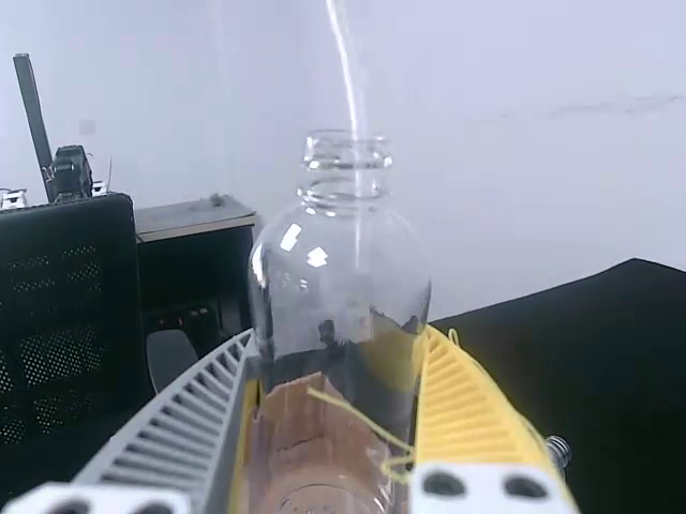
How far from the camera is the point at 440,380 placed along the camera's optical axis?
103 millimetres

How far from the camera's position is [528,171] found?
0.69 metres

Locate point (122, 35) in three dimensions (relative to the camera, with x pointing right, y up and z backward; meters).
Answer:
(-0.524, 0.544, -1.237)

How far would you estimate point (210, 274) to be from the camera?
140.9cm

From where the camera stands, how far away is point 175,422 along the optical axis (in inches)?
3.55

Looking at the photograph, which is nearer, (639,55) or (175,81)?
(639,55)

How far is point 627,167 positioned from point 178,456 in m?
0.63

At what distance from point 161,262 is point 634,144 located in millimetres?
1140

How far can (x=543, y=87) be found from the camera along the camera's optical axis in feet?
2.09

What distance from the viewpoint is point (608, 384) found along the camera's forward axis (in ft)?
1.46

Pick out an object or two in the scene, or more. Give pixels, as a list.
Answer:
- bottle [343, 288]
- thin dip tube [345, 75]

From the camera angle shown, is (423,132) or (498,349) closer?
(498,349)

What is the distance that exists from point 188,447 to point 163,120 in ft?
4.46

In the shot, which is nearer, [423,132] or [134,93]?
[423,132]

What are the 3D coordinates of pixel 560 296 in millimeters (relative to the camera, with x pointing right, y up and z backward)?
(219, -43, -466)

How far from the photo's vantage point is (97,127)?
1278mm

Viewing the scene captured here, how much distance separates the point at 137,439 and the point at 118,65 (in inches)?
53.85

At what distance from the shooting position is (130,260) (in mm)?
393
